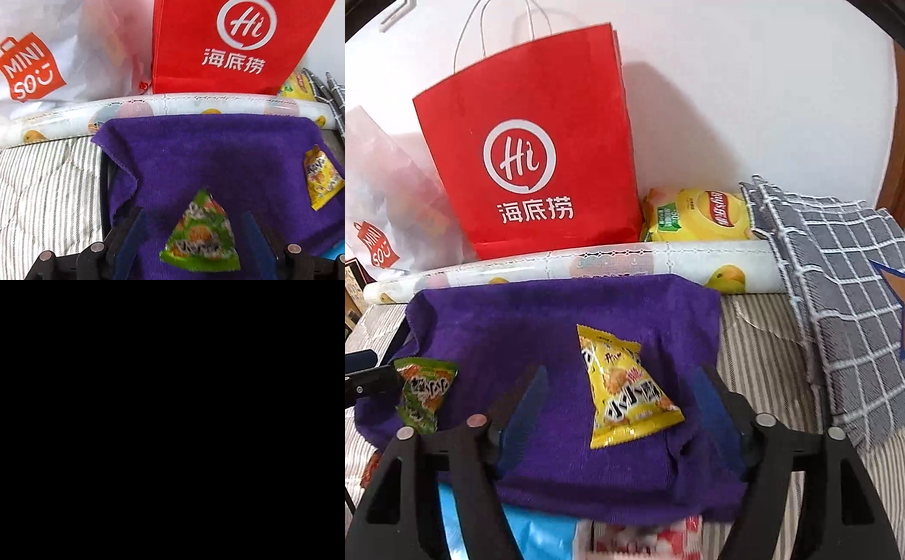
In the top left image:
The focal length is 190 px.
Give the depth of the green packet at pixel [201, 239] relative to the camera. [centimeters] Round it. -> About 14cm.
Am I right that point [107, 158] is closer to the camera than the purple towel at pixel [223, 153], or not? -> yes
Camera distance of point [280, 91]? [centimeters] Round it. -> The camera is 31cm from point [280, 91].
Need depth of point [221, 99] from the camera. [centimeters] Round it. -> The depth is 24cm.
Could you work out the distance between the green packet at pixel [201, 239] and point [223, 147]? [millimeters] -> roughly 138mm
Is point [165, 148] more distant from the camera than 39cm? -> no
